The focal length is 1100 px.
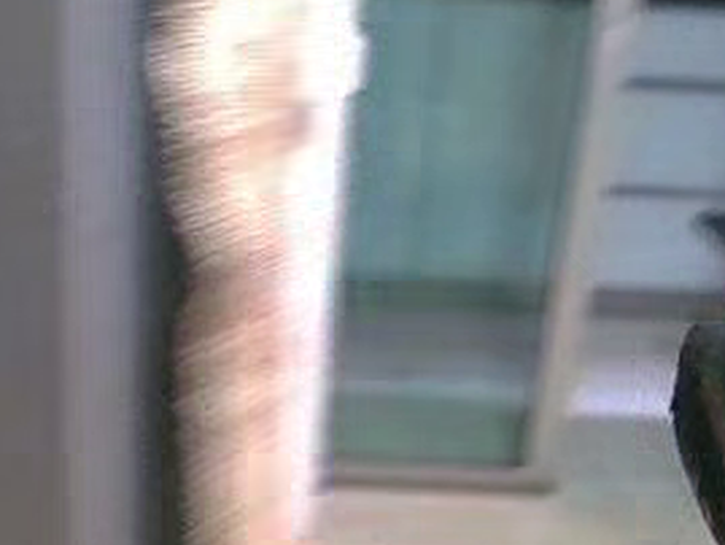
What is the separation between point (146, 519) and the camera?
0.268 m

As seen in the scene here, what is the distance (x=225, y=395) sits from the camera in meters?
0.242

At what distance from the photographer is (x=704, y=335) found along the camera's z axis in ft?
0.325

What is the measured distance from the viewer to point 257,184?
23.5cm

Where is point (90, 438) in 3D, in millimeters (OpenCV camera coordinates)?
(-64, 39, 257)

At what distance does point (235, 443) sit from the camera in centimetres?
24.8

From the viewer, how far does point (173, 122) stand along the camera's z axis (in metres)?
0.230

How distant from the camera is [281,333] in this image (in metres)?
0.265

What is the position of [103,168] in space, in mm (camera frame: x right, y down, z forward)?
(-56, -22, 233)

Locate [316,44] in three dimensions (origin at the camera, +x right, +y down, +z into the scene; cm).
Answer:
(-1.1, -5.2, 25.2)

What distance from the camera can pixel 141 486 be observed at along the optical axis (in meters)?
0.264

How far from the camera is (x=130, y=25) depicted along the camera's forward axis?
22.3 cm
